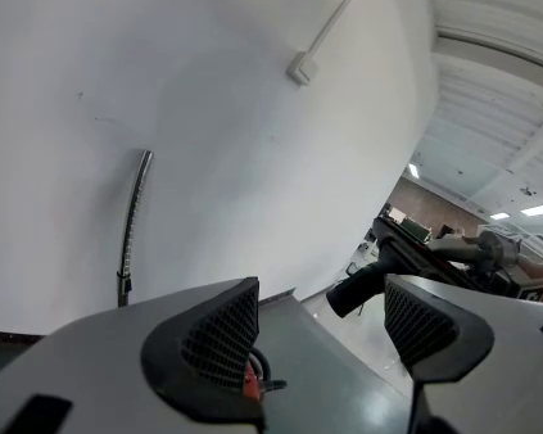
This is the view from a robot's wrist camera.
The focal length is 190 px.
**Question:** I'm trying to tell which is farther from the camera, pixel 428,212 or pixel 209,159.
**Answer:** pixel 428,212

**Question:** Can you tell me whether pixel 487,95 or pixel 443,37 is closer to the camera?
**Answer:** pixel 443,37

**Question:** How far does the camera sit from pixel 218,245? In cm, please. Number only.
**Answer:** 81.9

**Question:** Pixel 422,16 is how far from the camera? In cm, please. Number only.
**Answer:** 60.4

**Question:** distance from camera to pixel 265,163? In cm, please. Number only.
**Answer:** 71.6

